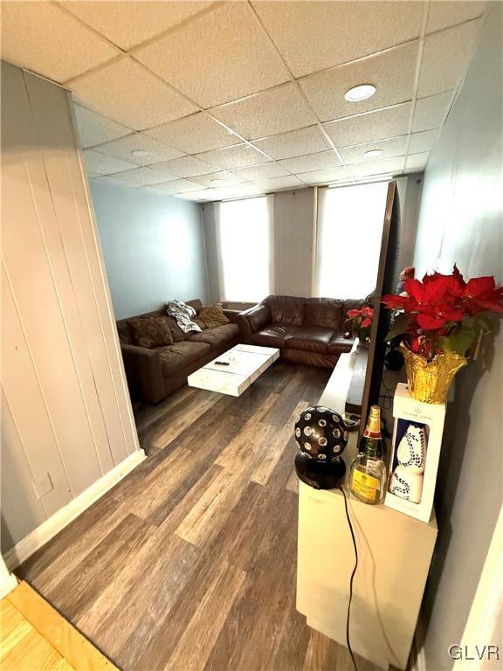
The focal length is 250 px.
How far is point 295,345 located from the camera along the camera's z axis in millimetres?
3461

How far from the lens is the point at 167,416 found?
8.32ft

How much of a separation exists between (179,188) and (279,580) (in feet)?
13.4

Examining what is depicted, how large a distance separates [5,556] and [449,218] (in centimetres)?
300

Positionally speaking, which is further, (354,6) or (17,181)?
(17,181)

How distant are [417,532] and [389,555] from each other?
16 centimetres

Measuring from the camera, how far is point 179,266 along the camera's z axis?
4316mm

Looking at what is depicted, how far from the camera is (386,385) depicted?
1402mm

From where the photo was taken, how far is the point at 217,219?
181 inches

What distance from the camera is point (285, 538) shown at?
1.42 metres

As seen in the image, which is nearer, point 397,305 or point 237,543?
point 397,305

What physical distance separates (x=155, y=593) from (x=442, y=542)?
4.12ft

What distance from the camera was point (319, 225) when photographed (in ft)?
12.8

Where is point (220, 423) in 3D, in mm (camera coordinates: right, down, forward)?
(-294, 831, 2414)

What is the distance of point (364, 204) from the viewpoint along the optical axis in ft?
11.8

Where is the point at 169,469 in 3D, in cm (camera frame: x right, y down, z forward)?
(-61, 100, 190)

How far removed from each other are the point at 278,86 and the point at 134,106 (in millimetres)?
865

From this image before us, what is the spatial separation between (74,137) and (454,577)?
245 centimetres

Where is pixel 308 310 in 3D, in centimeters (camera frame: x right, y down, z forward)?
(90, -39, 401)

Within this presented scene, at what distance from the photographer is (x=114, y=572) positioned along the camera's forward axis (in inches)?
50.6

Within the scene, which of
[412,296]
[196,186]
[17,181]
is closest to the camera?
[412,296]

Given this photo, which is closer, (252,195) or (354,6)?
(354,6)

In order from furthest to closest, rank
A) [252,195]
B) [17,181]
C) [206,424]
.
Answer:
[252,195] → [206,424] → [17,181]
